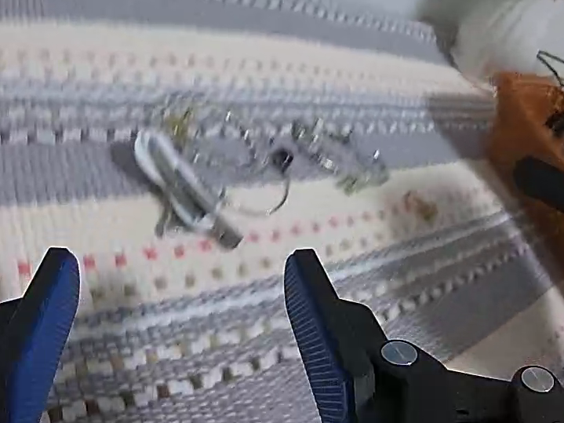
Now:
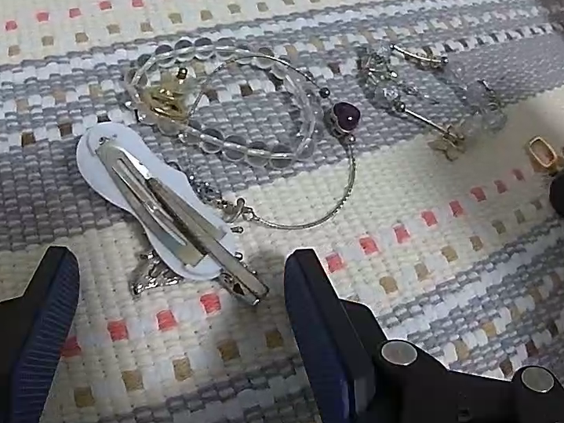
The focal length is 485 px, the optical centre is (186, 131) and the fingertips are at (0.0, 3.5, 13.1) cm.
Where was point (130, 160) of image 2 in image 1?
[163, 154]
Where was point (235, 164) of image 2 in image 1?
[216, 172]
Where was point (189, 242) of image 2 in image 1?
[196, 209]
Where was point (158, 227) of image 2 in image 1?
[178, 198]
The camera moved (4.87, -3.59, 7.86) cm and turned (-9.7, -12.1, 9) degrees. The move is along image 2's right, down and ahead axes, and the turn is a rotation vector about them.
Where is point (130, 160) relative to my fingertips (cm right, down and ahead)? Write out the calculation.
In image 1: (163, 154)
Lens distortion: small
Without the rotation = (163, 154) rotated by (9.7, 12.1, -9) degrees = (264, 67)
Disparity in x = 264 - 130 = 134 px
Pixels from centre = 264 - 186 = 78 px
Depth = (focal length * move right - pixels from centre * move ahead) / disparity = (485 * 4.87 - 78 * 7.86) / 134 = (2361.95 - 613.08) / 134 = 1748.87 / 134 = 13.1 cm
Right of the camera = (x - centre x) * depth / focal length = (130 - 186) * 13.1 / 485 = -1.5 cm
Down from the camera = (y - centre y) * depth / focal length = (160 - 131) * 13.1 / 485 = 0.8 cm
From the fingertips = (right, down, depth) - fingertips = (-1.5, 0.8, 13.1) - (0.0, 3.5, 13.1) = (-1.5, -2.7, 0.0) cm
Would the fingertips close on that exact spot? no
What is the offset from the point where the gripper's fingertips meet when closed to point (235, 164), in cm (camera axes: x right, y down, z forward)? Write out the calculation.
In image 1: (216, 172)
Lens distortion: small
Without the rotation = (216, 172) rotated by (9.7, 12.1, -9) degrees = (321, 76)
Disparity in y = 76 - 164 = -88 px
Pixels from centre = 76 - 131 = -55 px
Depth = (focal length * move down - pixels from centre * move ahead) / disparity = (485 * (-3.59) - (-55) * 7.86) / (-88) = (-1741.15 - (-432.3)) / (-88) = -1308.85 / (-88) = 14.9 cm
Right of the camera = (x - centre x) * depth / focal length = (235 - 186) * 14.9 / 485 = 1.5 cm
Down from the camera = (y - centre y) * depth / focal length = (164 - 131) * 14.9 / 485 = 1.0 cm
From the fingertips = (right, down, depth) - fingertips = (1.5, 1.0, 14.9) - (0.0, 3.5, 13.1) = (1.5, -2.5, 1.8) cm
Would the fingertips close on that exact spot? no
